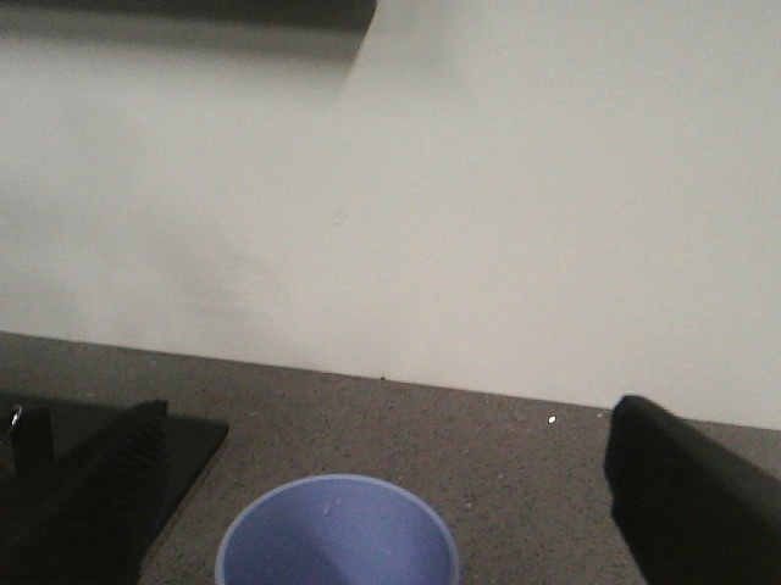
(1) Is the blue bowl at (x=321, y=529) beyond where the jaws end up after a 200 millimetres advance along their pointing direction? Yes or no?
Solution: No
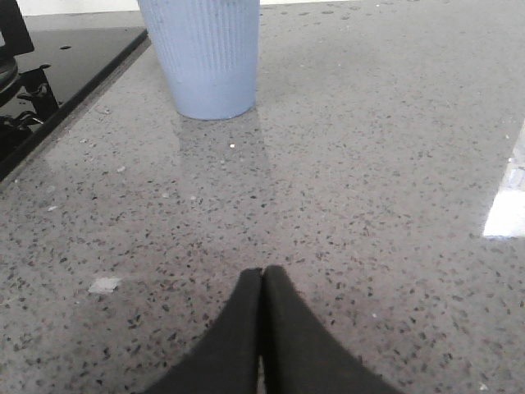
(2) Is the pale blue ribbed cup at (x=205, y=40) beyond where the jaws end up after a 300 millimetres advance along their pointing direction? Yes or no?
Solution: No
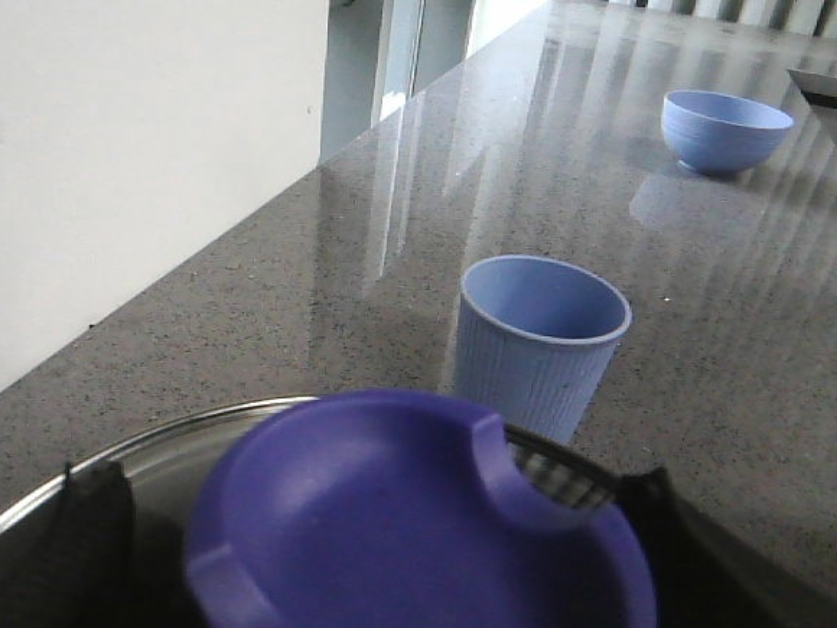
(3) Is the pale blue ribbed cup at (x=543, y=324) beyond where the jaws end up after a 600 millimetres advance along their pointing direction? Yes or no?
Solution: No
